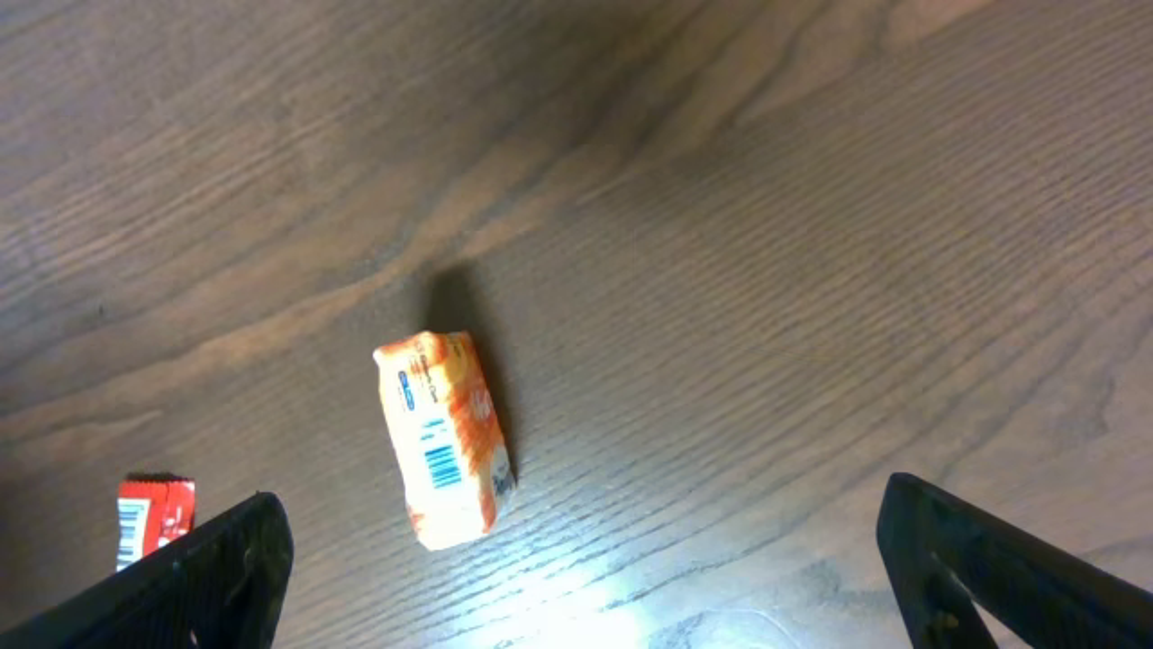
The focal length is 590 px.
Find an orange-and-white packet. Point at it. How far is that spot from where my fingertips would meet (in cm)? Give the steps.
Where the fingertips would meet: at (570, 536), depth ≈ 9.5 cm
Orange-and-white packet: at (445, 435), depth ≈ 20.5 cm
Forward = object depth - fingertip depth = 20.5 - 9.5 = 11.0 cm
Right of the fingertips ≈ -4.4 cm
Down from the fingertips ≈ 0.5 cm
Straight-line distance = √(forward² + right² + down²) = √(11.0² + (-4.4)² + 0.5²) = 11.9 cm
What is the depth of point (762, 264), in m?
0.25
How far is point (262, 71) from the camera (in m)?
0.27
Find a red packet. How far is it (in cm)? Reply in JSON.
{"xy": [154, 502], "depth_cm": 26.9}
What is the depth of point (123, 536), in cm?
26.9
